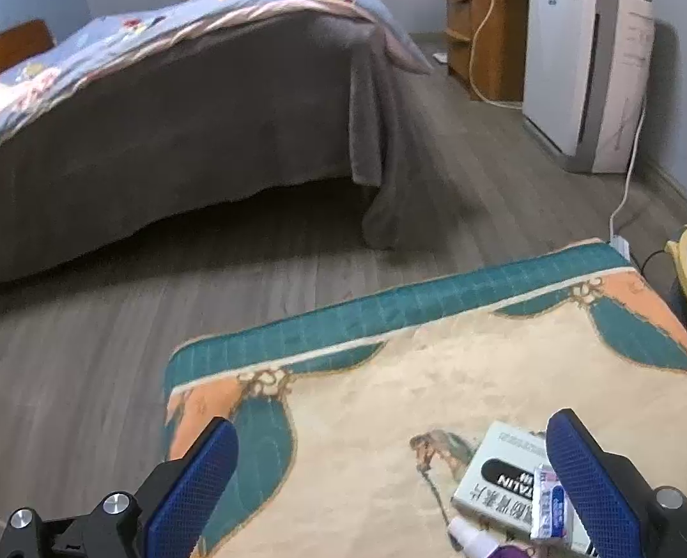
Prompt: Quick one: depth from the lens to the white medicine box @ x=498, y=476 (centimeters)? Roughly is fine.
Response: Estimated at 23 cm.

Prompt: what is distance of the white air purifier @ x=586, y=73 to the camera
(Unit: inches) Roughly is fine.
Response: Maybe 31 in.

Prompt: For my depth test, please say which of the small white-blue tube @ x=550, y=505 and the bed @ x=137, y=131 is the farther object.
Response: The bed is further away.

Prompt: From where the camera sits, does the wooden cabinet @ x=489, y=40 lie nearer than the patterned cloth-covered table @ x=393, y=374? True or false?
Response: false

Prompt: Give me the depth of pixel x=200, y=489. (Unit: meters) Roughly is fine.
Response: 0.08 m, roughly.

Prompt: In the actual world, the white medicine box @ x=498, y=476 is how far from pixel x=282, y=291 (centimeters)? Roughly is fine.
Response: Best guess: 60 cm.

